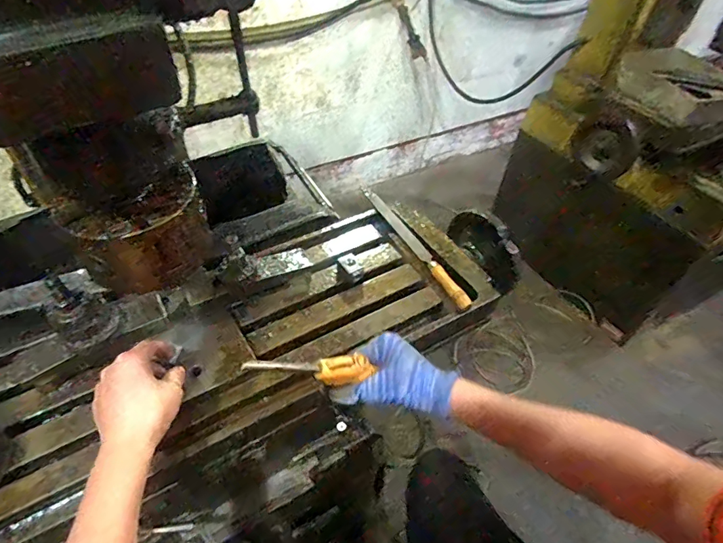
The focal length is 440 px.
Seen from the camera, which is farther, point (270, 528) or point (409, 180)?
point (409, 180)

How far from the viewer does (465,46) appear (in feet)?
6.553

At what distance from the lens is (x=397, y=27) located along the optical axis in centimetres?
167.7

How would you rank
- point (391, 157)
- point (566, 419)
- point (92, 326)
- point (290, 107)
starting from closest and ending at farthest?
point (566, 419) < point (92, 326) < point (290, 107) < point (391, 157)

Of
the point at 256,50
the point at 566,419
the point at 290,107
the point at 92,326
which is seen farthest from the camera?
the point at 290,107

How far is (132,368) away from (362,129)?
5.831 ft

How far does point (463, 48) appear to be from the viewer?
200.5 cm

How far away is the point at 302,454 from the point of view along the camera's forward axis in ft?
1.993

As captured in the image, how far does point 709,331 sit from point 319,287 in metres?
1.472

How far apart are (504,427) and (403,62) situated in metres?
1.706

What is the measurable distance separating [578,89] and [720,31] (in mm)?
368

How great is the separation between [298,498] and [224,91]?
137.0 cm

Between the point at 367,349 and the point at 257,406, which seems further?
the point at 257,406

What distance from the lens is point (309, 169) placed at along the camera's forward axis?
1994 mm

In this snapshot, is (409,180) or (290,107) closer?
(290,107)

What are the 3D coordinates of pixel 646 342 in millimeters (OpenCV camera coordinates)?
(976, 245, 1561)

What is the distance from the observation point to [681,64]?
1161 millimetres

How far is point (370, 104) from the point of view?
1923mm

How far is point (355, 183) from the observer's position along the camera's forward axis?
2.186 metres

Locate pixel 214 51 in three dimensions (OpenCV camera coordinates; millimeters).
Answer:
(-469, -699, 1416)

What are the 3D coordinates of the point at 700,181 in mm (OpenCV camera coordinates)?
(938, -248, 1282)

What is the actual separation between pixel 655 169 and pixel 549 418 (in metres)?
1.116

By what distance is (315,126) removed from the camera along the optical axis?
72.99 inches
